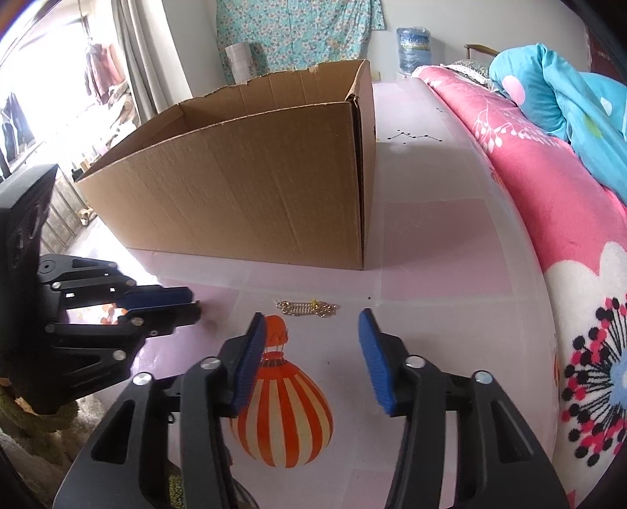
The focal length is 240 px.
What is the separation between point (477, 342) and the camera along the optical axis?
112 mm

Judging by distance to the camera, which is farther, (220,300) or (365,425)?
(220,300)

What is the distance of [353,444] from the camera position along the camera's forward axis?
0.09 meters

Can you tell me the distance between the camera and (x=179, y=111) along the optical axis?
28.7 centimetres

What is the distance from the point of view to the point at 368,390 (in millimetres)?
112

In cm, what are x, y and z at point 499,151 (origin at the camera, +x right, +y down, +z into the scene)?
(24.3, -14.0, 21.9)

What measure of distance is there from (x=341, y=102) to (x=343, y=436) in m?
0.15

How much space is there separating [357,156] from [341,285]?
0.287 ft

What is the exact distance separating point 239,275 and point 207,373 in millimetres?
114

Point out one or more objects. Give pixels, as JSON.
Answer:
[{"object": "short gold chain", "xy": [307, 307]}]

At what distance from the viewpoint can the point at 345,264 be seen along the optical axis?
159mm

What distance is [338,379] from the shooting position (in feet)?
0.39

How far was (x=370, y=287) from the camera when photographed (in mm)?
152

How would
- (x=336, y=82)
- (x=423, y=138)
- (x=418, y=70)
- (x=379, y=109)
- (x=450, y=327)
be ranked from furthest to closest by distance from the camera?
(x=418, y=70) > (x=379, y=109) > (x=423, y=138) > (x=336, y=82) > (x=450, y=327)

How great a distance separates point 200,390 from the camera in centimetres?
6.2

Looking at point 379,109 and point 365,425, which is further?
point 379,109

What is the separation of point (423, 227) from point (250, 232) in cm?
12.8

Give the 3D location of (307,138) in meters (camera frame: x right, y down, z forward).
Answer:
(-0.002, -0.050, 0.091)
